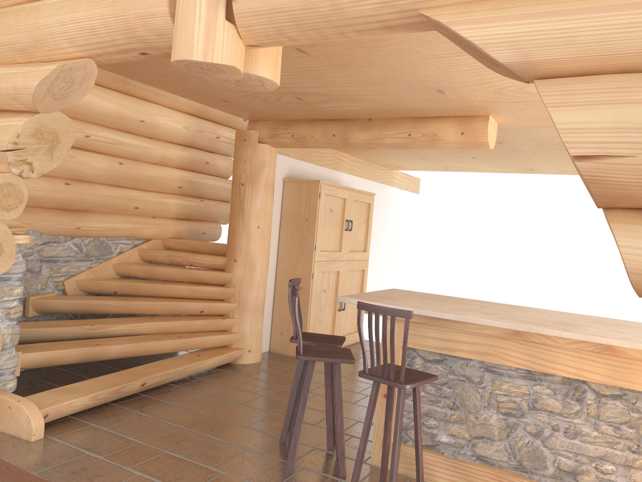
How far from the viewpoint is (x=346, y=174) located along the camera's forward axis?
368 inches

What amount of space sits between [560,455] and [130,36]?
383 centimetres

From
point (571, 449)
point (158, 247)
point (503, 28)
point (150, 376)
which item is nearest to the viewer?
point (503, 28)

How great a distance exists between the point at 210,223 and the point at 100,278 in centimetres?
201

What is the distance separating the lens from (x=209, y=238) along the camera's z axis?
27.2ft

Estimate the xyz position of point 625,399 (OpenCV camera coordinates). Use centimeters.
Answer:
(193, 100, 353)

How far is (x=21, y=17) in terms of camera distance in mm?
3785

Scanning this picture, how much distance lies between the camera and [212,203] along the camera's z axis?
8.26 m

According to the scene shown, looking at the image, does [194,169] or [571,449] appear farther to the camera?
[194,169]

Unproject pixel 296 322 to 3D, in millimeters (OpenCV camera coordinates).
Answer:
(-172, 577, 3950)

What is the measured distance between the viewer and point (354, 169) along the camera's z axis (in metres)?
9.59

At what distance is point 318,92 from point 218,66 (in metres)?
2.32

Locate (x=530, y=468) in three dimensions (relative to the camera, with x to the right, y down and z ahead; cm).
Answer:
(141, 153, 375)

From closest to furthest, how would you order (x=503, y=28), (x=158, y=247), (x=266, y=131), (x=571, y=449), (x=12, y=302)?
1. (x=503, y=28)
2. (x=571, y=449)
3. (x=12, y=302)
4. (x=266, y=131)
5. (x=158, y=247)

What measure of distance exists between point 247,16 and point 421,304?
8.04ft

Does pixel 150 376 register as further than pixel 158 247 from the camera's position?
No

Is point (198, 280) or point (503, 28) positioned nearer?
point (503, 28)

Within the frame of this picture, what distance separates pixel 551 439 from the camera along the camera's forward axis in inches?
146

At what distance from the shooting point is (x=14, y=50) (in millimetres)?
3894

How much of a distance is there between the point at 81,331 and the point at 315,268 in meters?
3.02

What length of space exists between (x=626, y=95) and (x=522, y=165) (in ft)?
23.6

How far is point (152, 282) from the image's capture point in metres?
6.78

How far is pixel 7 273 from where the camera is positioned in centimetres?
444
